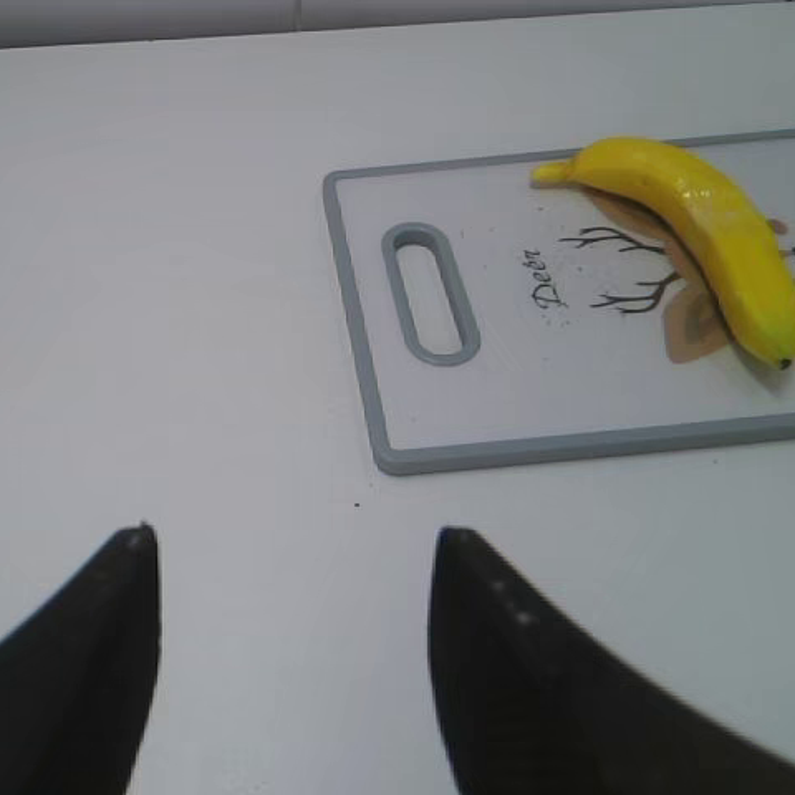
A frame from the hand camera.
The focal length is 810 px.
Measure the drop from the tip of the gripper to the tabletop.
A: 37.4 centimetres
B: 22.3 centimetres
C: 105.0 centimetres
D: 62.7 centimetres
B
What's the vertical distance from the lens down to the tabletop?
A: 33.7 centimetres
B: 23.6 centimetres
A
